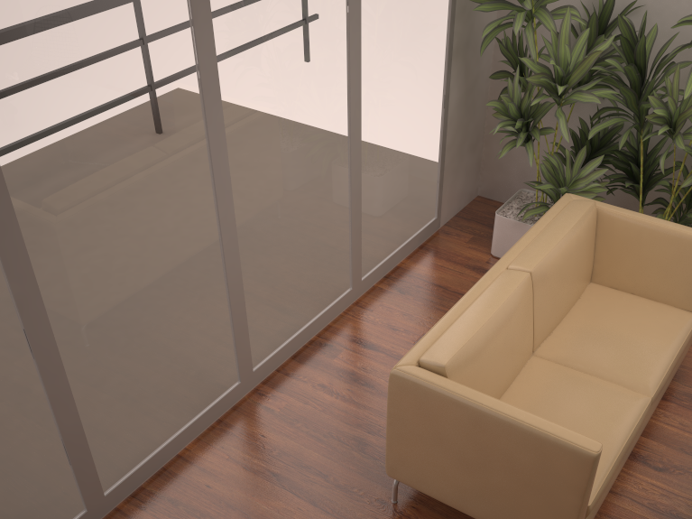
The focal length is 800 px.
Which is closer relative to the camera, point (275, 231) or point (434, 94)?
point (275, 231)

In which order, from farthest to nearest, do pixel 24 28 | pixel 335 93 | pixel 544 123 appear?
1. pixel 544 123
2. pixel 335 93
3. pixel 24 28

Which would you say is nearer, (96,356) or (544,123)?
(96,356)

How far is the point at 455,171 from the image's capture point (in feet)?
18.2

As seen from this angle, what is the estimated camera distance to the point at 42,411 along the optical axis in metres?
3.02

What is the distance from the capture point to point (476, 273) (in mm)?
5130

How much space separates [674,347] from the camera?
3803 mm

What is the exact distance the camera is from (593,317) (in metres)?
4.03

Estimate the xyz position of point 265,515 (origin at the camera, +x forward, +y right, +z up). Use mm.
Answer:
(3485, -365, -1150)

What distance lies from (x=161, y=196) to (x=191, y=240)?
0.94ft

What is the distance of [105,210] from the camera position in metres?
3.01

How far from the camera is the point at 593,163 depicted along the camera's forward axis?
4.65 meters

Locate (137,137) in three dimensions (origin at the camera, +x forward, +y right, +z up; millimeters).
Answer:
(3052, -769, 443)

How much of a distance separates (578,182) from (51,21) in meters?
3.08

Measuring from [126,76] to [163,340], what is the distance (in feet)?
3.73

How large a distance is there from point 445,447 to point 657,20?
3007mm

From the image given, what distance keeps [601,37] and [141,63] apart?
280 centimetres

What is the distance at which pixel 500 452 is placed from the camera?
297 cm

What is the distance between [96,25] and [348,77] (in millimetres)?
1576

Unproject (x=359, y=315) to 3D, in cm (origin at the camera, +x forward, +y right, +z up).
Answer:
(476, 8, -33)

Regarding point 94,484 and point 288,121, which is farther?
point 288,121

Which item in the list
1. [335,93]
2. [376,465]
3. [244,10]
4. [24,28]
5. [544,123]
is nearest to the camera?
[24,28]

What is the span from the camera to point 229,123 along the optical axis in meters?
3.46
